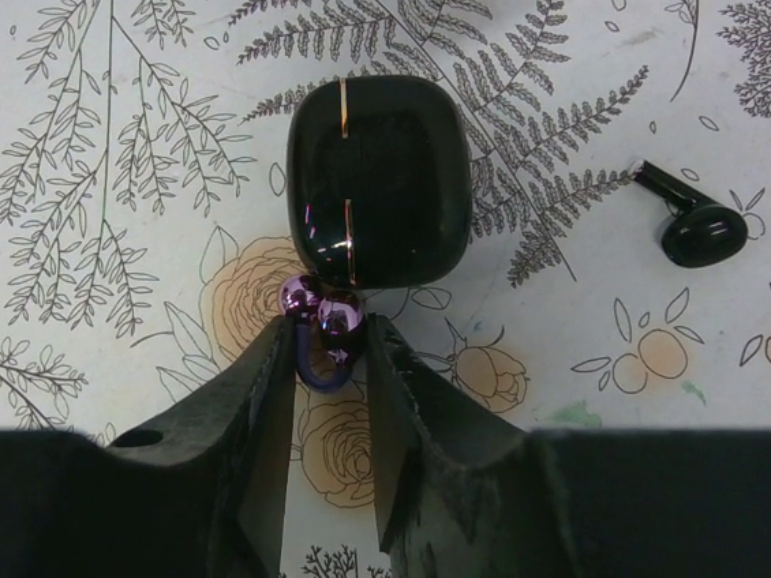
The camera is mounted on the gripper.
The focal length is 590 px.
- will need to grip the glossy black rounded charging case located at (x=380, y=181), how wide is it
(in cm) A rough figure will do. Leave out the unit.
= 4
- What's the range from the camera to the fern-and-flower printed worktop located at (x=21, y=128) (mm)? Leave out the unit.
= 171
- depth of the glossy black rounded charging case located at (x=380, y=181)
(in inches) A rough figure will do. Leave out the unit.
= 5
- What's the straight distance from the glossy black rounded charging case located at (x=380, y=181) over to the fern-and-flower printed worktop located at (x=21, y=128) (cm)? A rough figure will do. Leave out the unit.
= 11
